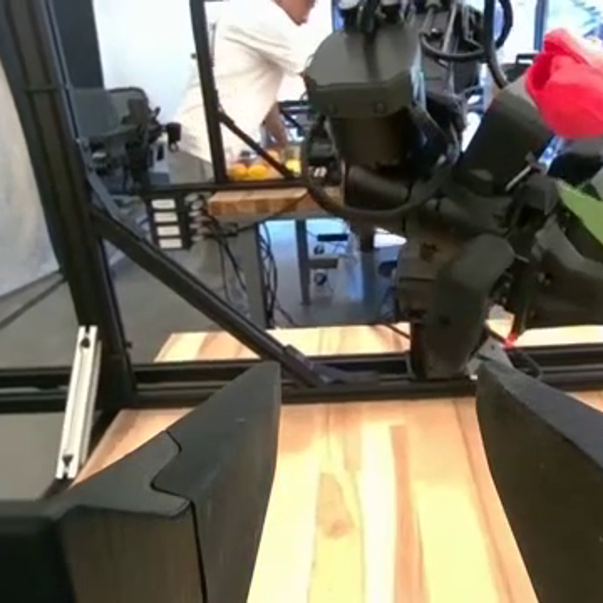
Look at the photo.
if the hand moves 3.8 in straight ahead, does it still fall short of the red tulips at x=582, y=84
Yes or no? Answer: Yes.
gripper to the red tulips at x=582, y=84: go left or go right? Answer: Right.
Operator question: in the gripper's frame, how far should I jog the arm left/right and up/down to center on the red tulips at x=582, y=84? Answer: 4.0 in to the right, 2.3 in up.
